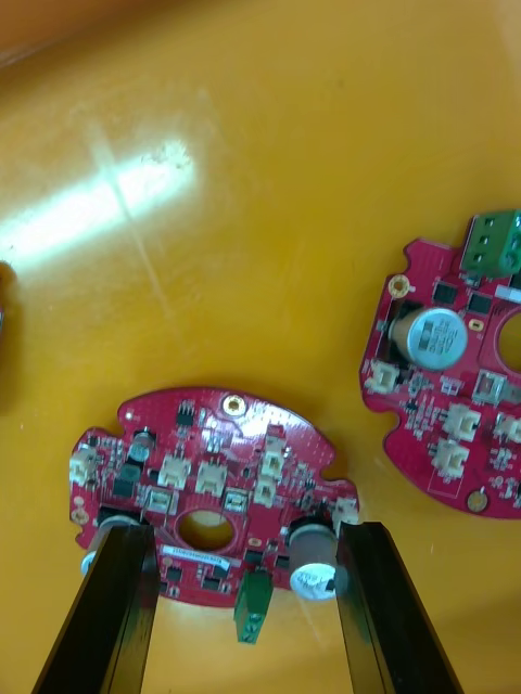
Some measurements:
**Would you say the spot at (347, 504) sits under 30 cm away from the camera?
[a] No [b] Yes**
b

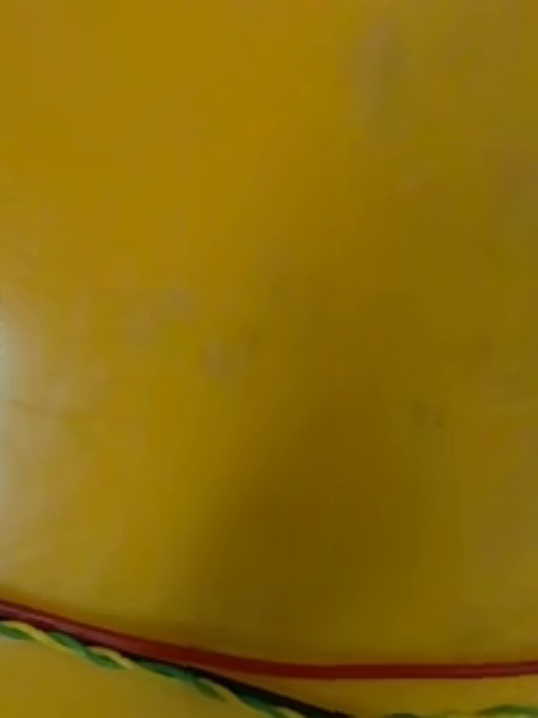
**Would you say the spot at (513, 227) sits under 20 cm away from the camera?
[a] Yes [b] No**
a

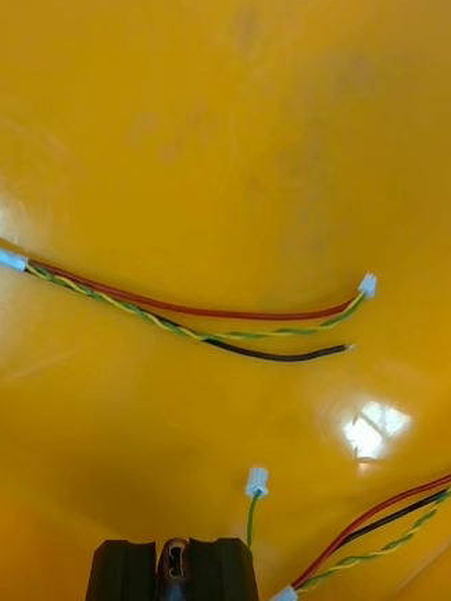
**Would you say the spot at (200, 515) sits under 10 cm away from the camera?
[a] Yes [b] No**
b

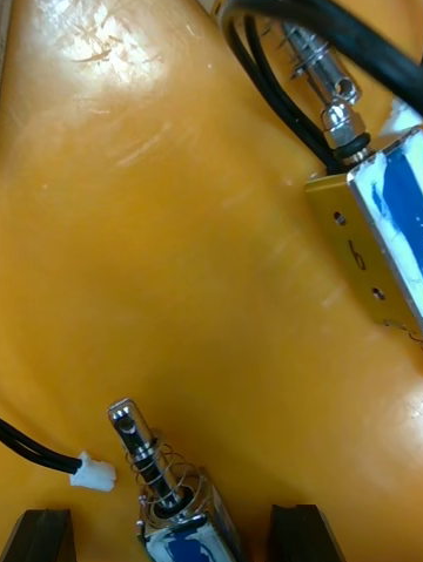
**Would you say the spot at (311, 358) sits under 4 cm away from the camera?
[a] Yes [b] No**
b

